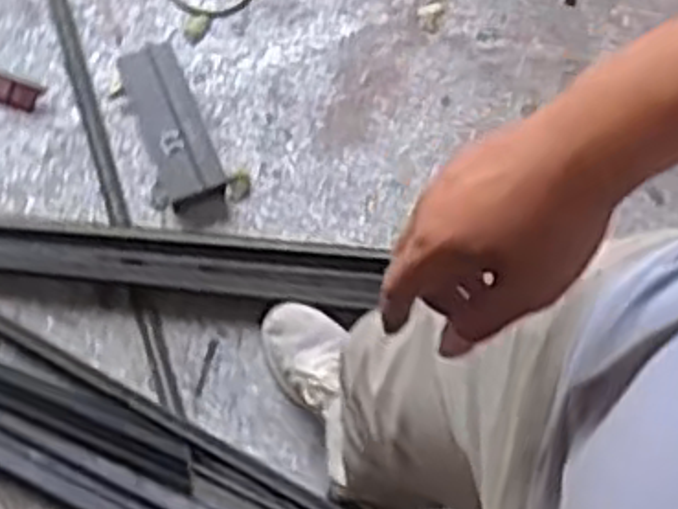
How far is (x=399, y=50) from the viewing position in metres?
1.555

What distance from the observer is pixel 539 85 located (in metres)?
1.574

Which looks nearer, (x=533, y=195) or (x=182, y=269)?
(x=533, y=195)

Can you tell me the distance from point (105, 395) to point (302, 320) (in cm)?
26.3

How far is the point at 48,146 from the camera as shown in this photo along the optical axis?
1.432 m

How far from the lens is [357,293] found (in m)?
1.422

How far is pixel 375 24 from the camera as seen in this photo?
1.553 m

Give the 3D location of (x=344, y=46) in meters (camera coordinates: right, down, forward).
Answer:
(0.008, -0.297, 1.548)

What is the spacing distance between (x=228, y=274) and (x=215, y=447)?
21.6 centimetres

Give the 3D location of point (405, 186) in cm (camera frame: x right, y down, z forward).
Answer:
(8.9, -9.4, 150.9)

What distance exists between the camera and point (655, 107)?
1.515ft

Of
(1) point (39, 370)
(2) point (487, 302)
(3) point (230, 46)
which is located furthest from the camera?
(3) point (230, 46)

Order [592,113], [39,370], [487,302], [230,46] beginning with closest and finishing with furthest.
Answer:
[592,113]
[487,302]
[39,370]
[230,46]

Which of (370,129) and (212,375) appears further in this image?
(370,129)

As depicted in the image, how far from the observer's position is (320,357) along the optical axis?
4.465 ft

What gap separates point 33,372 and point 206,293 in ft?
0.775

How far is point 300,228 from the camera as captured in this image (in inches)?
57.67

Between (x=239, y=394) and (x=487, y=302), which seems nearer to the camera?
(x=487, y=302)

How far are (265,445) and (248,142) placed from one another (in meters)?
0.409

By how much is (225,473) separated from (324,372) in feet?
0.568

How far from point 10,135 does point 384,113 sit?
0.521m

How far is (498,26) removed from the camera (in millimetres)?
1604

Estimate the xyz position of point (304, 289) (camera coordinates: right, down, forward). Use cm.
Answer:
(-4.6, 4.5, 141.2)
